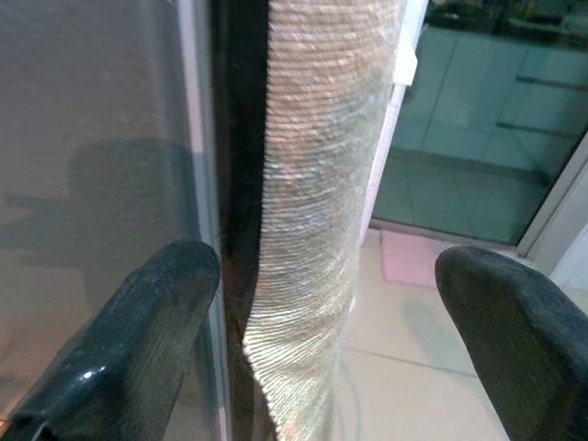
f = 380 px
| distance point x=300, y=108 to the cloth at x=308, y=211 | 2.8 cm |
| distance point x=476, y=289 to point x=212, y=145 | 7.0 cm |
| distance point x=158, y=226 to point x=385, y=403 | 94.6 cm |
| distance point x=513, y=271 to point x=518, y=242 | 157.6 cm |
| measured depth of point x=476, y=289 | 8.5 cm |
| the cloth at x=308, y=211 camera depth | 9.7 cm |
| point x=513, y=271 z distance from camera | 7.7 cm |
| depth to point x=385, y=403 | 91.1 cm |
